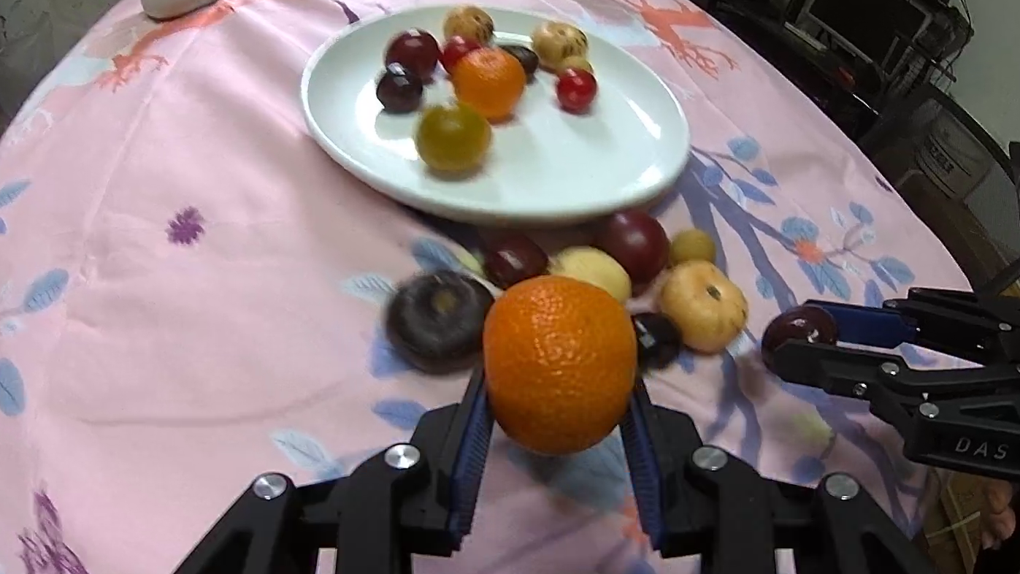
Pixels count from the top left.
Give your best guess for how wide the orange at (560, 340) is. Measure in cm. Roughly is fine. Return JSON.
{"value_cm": 3}
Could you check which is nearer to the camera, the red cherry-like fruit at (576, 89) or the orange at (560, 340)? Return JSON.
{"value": "orange"}
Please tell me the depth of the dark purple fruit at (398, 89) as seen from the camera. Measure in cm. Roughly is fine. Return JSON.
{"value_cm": 25}
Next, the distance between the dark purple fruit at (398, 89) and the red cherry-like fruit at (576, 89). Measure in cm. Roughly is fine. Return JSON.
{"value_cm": 12}
